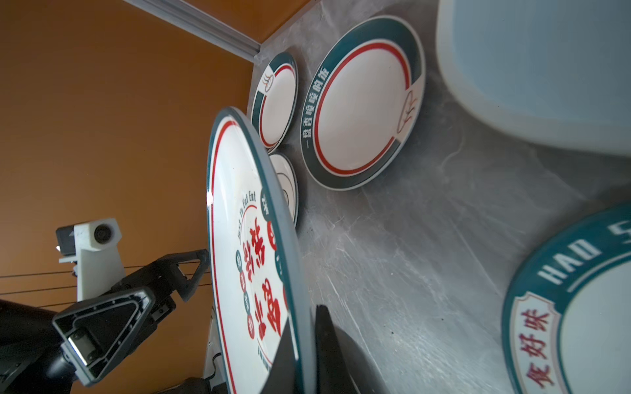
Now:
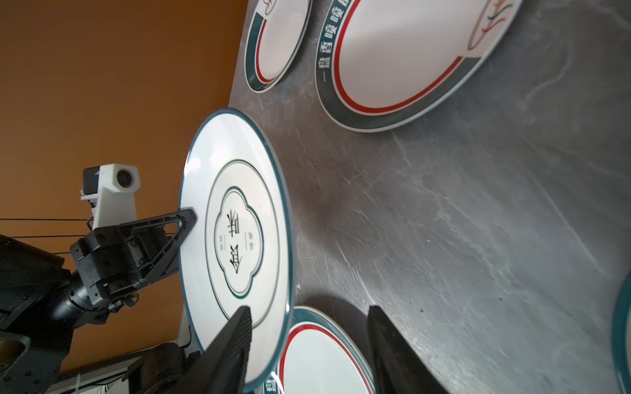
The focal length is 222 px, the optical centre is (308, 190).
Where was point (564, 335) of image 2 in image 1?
[483, 345]
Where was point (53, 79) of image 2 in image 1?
[105, 157]
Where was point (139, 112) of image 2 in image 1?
[168, 173]
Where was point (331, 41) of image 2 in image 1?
[311, 117]
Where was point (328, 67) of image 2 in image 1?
[310, 136]
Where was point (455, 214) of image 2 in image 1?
[407, 252]
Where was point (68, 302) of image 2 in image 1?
moved
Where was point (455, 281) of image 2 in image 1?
[413, 306]
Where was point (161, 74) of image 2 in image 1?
[185, 140]
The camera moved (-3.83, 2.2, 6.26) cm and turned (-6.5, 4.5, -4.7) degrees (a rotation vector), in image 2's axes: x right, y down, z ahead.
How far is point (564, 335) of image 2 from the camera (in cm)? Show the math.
Match in image 1: (483, 345)
Lens distortion: small, but non-square pixels can throw off triangulation
Depth ~ 13.1 cm
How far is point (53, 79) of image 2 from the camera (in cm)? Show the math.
Match in image 1: (105, 157)
Lens distortion: small, but non-square pixels can throw off triangulation
Depth ~ 40.8 cm
